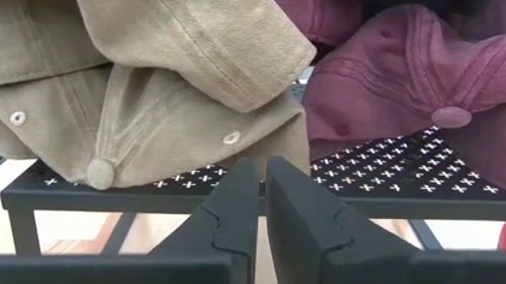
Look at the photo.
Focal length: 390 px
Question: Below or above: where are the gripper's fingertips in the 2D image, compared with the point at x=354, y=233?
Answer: The gripper's fingertips appear above the point at x=354, y=233 in the 2D image.

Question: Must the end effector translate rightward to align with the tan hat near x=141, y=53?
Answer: No

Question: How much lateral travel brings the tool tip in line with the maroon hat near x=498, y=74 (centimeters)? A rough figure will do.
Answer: To line the gripper up with the maroon hat near x=498, y=74, it needs to move 13 cm right.

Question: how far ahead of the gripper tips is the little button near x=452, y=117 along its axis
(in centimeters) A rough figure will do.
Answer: Along the gripper's pointing direction, the little button near x=452, y=117 lies ahead of the fingertips by 12 cm.

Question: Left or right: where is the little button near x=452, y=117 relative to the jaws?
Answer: In this image, the little button near x=452, y=117 sits on the gripper's right.

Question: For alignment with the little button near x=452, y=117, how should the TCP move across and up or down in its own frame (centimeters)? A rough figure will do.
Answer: The alignment correction needed for the little button near x=452, y=117 in the end effector's frame is 12 cm right and 3 cm down.

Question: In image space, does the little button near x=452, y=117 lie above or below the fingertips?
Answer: In the photo, the little button near x=452, y=117 is above the fingertips.

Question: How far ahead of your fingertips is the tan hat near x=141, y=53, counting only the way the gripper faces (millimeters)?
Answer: Counting only the direction the gripper points, the tan hat near x=141, y=53 is ahead of the jaw tips by 92 mm.

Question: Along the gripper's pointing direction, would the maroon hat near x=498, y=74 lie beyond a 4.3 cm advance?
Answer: Yes

